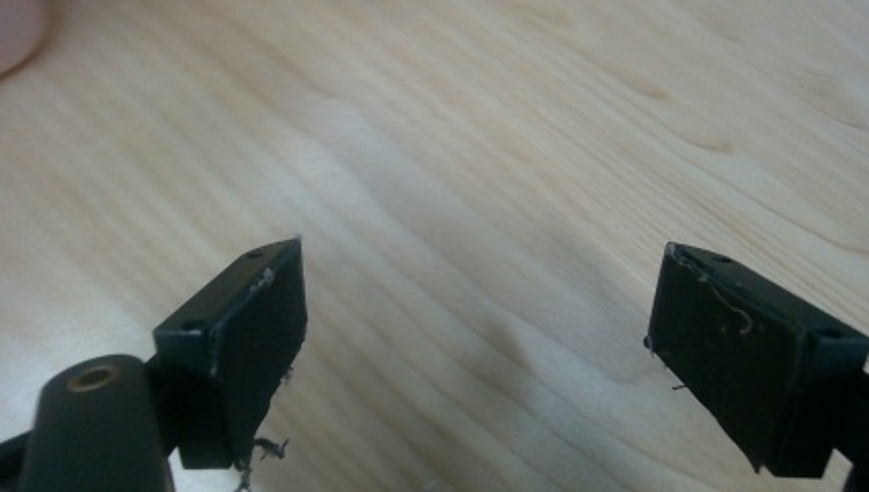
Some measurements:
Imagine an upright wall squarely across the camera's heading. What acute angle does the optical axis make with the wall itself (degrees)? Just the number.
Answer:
23
